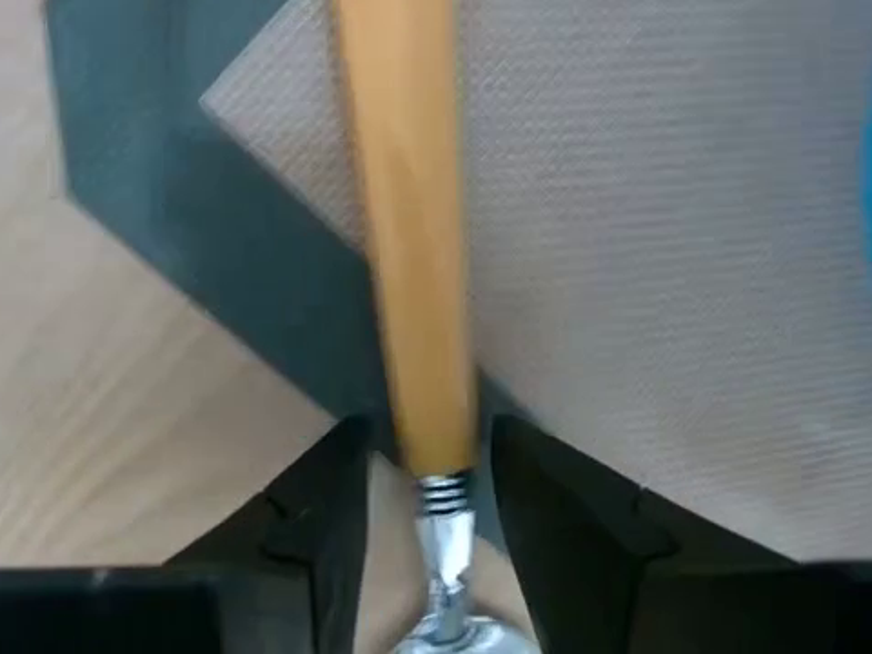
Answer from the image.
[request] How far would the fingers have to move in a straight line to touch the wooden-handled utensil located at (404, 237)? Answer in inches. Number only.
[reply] 1.5
